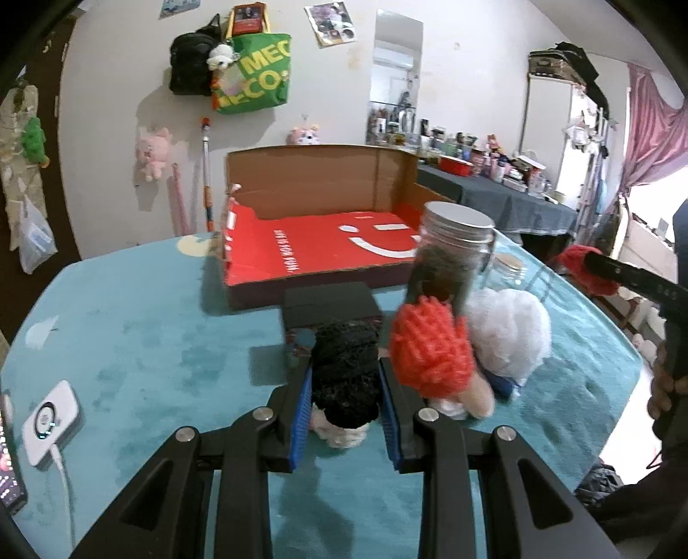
1. Want the teal cloth near column 149, row 346 farther from the image centre? Push it from which side, left or right?
Right
2. Compared with the spot now at the image centre, does the teal cloth near column 149, row 346 slip out of the picture later or earlier when the camera turns left?
Later
